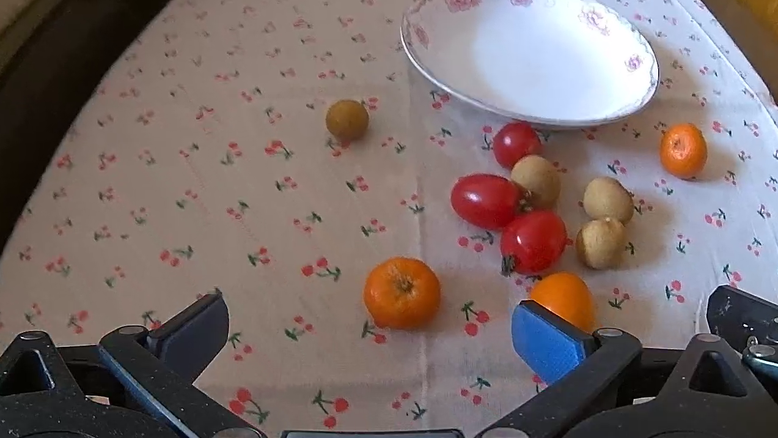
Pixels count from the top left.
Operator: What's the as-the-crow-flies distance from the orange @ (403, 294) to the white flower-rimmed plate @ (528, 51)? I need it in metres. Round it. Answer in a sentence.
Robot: distance from the orange @ (403, 294) to the white flower-rimmed plate @ (528, 51) is roughly 0.23 m
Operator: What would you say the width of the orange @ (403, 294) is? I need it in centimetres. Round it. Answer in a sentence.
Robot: The physical width of the orange @ (403, 294) comes out to 3 cm.
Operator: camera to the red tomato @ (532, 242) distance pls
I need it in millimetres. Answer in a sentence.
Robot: Looking through the camera, the red tomato @ (532, 242) is about 206 mm away.
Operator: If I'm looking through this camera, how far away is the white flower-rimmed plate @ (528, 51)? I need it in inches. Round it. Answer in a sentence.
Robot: The estimated depth of the white flower-rimmed plate @ (528, 51) from the camera is 13 in.
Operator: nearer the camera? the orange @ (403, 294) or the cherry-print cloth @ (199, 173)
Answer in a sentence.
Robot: Between the orange @ (403, 294) and the cherry-print cloth @ (199, 173), the one closer to the camera is the orange.
